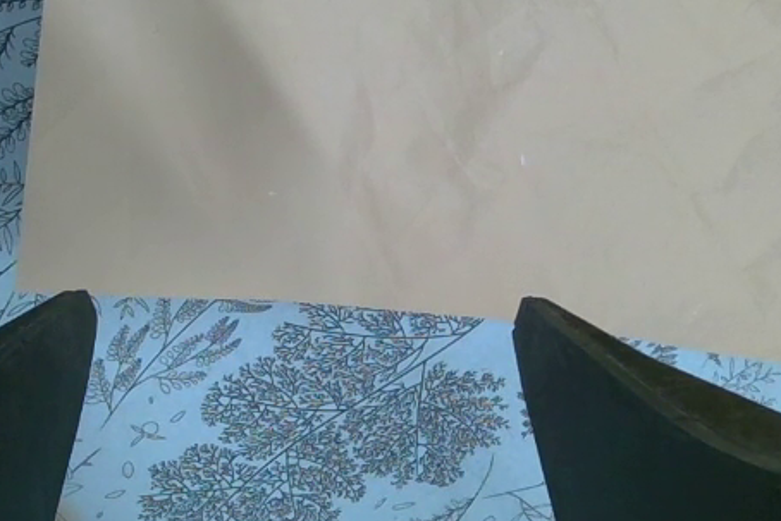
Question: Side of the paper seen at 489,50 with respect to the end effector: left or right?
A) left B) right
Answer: B

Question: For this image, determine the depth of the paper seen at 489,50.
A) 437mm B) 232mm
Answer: B

